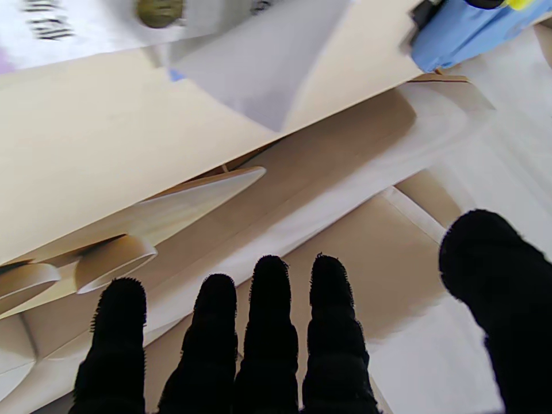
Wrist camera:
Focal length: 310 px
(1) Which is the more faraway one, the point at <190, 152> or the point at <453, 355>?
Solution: The point at <453, 355>.
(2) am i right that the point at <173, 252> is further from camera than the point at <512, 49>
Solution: No.
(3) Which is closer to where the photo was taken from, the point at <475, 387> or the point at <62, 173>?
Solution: The point at <62, 173>.
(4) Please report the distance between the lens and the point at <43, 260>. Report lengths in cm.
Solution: 46.5 cm.
